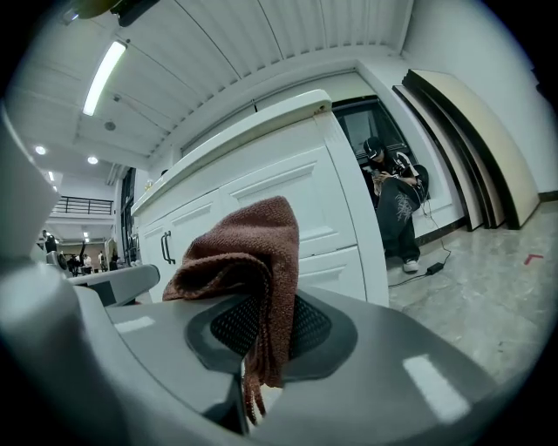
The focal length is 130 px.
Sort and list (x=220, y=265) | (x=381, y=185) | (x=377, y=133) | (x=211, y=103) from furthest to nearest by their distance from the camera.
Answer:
(x=211, y=103)
(x=377, y=133)
(x=381, y=185)
(x=220, y=265)

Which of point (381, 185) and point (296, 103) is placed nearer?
point (296, 103)

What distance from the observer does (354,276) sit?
242mm

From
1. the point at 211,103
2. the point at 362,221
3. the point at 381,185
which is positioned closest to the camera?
the point at 362,221

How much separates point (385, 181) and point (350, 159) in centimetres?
85.1

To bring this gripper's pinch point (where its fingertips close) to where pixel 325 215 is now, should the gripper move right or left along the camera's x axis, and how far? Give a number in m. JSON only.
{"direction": "right", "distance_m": 0.104}

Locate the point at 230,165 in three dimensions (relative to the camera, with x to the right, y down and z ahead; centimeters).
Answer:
(-13.5, -14.6, 33.8)

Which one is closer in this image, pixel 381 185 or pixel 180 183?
pixel 180 183

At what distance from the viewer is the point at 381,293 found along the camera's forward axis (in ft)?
0.729

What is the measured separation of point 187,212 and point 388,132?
2168mm

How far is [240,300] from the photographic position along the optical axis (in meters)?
0.071

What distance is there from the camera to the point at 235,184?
12.81 inches

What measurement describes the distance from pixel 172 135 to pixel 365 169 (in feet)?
11.888

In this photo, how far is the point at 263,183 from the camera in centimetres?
30.2

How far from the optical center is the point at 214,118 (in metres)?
1.827

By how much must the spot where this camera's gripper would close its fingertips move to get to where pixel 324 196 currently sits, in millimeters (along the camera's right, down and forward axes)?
(103, -100, 160)

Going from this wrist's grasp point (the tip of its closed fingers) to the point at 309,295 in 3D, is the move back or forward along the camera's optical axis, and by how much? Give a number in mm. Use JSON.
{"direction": "back", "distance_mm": 31}

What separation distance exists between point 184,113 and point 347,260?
320.7 centimetres

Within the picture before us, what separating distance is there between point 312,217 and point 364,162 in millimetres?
1556

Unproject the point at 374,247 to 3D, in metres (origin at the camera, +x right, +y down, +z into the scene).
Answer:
(0.195, 0.060, 0.232)

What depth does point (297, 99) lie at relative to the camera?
249mm

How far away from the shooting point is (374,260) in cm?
23.1

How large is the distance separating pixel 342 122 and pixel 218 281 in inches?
82.08

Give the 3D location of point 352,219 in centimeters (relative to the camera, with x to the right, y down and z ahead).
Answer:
(14.9, 0.1, 24.8)

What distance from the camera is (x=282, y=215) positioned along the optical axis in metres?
0.088

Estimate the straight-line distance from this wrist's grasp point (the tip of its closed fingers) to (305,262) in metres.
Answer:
0.182

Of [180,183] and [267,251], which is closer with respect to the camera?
[267,251]
